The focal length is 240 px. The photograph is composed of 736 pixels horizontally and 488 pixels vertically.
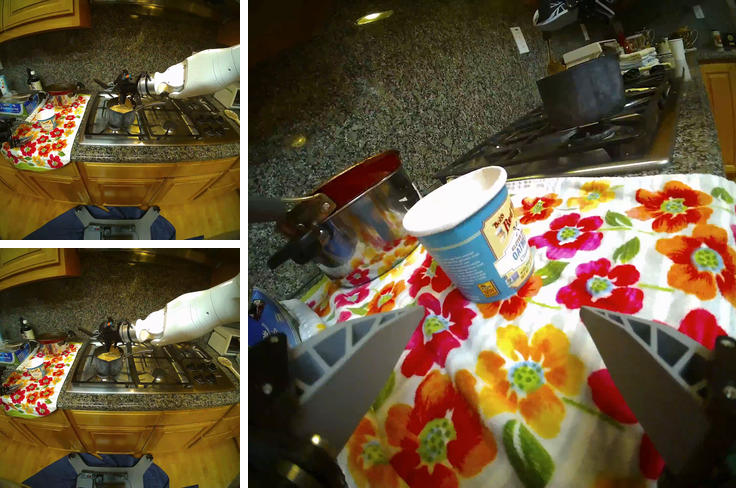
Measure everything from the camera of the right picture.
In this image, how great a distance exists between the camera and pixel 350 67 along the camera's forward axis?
48.0 cm

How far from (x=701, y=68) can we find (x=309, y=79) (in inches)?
72.64

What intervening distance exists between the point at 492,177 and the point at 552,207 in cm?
10.2

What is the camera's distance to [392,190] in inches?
12.00

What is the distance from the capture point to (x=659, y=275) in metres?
0.140

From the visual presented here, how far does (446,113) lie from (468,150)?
0.406 feet

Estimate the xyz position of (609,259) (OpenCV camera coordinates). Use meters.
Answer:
(0.087, 0.012, 0.171)

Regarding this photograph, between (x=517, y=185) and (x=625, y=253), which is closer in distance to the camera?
(x=625, y=253)

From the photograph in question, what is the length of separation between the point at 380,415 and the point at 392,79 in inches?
27.39

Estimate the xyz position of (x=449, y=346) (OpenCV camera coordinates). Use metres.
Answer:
(-0.031, 0.073, 0.167)

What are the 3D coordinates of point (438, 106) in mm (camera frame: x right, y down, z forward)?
(-154, -393, 656)

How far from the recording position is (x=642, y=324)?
7.8cm

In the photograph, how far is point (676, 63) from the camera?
0.838m

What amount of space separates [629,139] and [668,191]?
4.22 inches

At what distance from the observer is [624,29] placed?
152.5 centimetres

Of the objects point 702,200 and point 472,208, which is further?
point 702,200

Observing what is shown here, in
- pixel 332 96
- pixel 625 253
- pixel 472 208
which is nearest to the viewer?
pixel 472 208

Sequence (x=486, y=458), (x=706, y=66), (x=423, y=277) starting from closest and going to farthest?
(x=486, y=458) → (x=423, y=277) → (x=706, y=66)

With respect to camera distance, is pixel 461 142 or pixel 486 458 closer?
pixel 486 458

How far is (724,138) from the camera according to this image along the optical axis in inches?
44.27

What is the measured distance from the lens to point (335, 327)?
3.02 inches

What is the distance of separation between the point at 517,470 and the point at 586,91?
1.468 feet

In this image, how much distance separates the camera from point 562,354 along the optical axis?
0.427ft
